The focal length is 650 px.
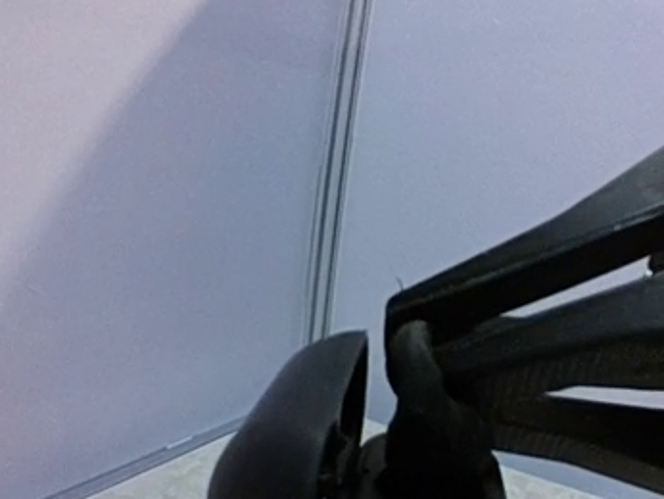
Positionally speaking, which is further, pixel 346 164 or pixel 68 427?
pixel 346 164

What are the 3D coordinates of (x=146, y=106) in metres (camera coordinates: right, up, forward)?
(-0.198, 0.152, 0.668)

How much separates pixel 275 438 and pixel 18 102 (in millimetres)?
562

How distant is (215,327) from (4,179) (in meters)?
0.36

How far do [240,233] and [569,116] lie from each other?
44.5cm

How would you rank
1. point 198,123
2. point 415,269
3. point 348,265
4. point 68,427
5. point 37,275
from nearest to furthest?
1. point 37,275
2. point 68,427
3. point 198,123
4. point 415,269
5. point 348,265

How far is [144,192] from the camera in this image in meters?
0.69

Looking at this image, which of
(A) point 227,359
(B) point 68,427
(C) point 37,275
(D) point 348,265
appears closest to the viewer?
(C) point 37,275

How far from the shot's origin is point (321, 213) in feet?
3.20

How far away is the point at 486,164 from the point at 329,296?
32.2 centimetres

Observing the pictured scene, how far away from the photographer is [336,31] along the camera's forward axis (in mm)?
922

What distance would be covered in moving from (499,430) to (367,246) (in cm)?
86.4

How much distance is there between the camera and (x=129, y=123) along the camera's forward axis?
65.3 cm

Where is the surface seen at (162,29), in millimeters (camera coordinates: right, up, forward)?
(-184, 234, 660)

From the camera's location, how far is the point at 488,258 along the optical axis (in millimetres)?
105

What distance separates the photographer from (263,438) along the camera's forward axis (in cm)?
7.9

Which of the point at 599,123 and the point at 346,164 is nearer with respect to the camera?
the point at 599,123

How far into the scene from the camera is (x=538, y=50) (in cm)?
79.5

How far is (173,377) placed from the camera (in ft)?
2.55

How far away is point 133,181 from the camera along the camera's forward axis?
677 millimetres

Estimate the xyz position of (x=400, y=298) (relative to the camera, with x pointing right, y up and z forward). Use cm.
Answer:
(1.1, -0.8, 10.7)

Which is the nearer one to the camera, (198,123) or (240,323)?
(198,123)

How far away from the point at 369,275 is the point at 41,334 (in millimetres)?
502
